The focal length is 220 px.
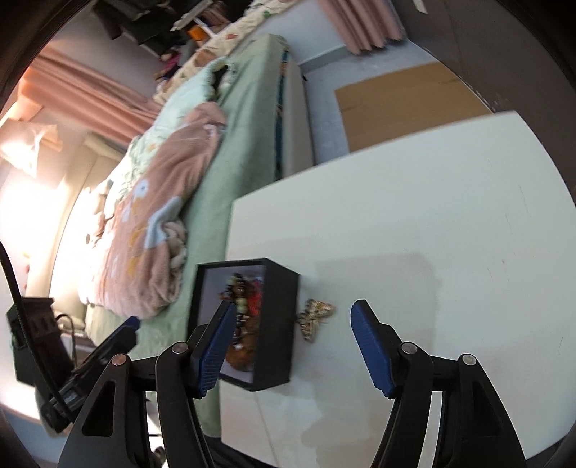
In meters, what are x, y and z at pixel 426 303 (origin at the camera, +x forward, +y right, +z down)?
(0.152, 0.110, 0.045)

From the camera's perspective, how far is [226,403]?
8.62 inches

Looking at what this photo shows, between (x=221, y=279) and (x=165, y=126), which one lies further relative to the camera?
(x=165, y=126)

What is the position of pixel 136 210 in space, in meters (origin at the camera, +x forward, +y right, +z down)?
(0.436, -0.371, -0.090)

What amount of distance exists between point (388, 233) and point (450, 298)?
0.082 m

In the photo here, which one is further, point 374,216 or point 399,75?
point 399,75

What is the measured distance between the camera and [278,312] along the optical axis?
19.0 cm

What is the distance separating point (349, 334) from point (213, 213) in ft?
0.978

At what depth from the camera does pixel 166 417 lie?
4.0 centimetres

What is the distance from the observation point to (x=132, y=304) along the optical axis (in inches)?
13.73

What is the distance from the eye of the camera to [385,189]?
0.206 meters

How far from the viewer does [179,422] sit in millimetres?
40

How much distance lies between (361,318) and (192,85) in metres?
0.948

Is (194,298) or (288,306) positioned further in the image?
(194,298)

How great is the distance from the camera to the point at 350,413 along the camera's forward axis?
15.0 cm

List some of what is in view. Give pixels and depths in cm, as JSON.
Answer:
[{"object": "black box", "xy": [277, 324], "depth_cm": 18.7}, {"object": "white table", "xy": [414, 216], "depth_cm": 18.1}]

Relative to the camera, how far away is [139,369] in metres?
0.061

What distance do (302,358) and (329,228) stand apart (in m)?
0.134
